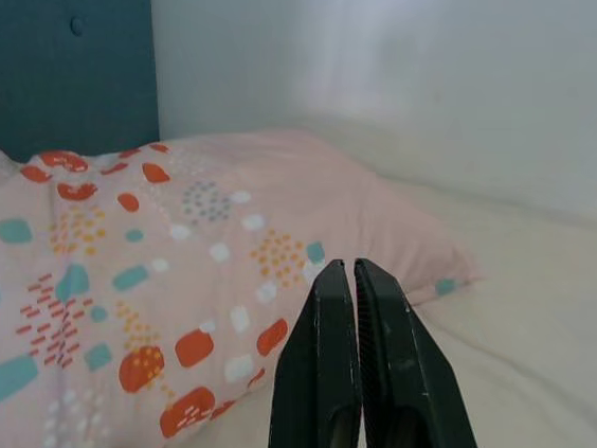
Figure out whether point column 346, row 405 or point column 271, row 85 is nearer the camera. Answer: Point column 346, row 405
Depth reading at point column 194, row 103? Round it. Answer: 89 cm
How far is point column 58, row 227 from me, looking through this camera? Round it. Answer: 36 cm
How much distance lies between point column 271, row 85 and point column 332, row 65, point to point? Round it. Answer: 13 cm
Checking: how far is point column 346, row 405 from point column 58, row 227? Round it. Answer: 36 cm
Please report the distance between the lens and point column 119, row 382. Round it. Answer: 32 cm
